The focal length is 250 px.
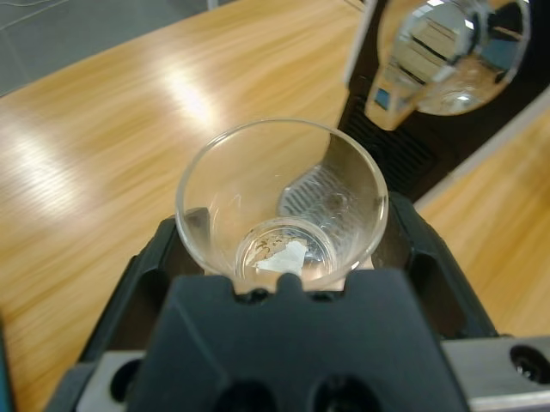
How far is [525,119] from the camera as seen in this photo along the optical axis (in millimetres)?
110

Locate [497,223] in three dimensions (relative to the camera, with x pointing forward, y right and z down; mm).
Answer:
(272, 233, 1)

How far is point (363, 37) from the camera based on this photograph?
14.5 cm

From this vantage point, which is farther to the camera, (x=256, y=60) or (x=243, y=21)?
(x=243, y=21)

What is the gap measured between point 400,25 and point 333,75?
267 millimetres

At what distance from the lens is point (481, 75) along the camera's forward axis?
103 millimetres

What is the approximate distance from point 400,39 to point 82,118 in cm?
33.5

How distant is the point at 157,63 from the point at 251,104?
14.2 cm

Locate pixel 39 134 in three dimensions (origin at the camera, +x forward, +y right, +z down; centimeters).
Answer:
(27.7, -26.7, -9.8)

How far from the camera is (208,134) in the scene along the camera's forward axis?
0.293 metres

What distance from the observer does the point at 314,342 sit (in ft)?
0.149

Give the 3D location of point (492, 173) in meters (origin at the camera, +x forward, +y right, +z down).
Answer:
(0.300, 0.251, -0.058)

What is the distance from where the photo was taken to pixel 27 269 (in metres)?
0.220

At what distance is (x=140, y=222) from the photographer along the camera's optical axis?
0.245 metres

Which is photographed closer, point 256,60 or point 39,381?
point 39,381

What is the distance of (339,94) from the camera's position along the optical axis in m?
0.334

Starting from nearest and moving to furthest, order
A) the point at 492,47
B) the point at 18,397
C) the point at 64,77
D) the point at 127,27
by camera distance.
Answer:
1. the point at 492,47
2. the point at 18,397
3. the point at 64,77
4. the point at 127,27

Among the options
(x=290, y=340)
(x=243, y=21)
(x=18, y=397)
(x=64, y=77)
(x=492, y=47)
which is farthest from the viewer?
(x=243, y=21)

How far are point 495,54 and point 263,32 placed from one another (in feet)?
1.211

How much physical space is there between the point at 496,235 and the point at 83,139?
45.6cm

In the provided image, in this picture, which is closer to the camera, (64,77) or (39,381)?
(39,381)

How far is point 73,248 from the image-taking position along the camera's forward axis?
23.0cm

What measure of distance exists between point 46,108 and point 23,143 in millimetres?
53
